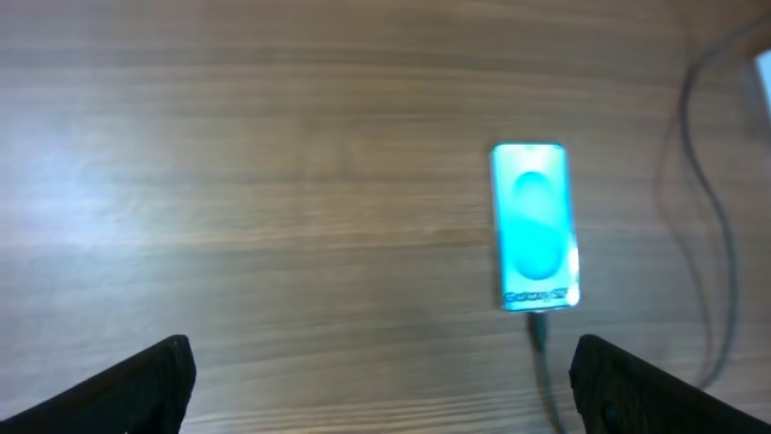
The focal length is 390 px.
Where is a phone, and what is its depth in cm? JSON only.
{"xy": [528, 164], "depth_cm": 34.4}
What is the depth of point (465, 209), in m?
0.337
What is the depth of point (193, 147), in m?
0.296
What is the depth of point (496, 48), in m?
0.360
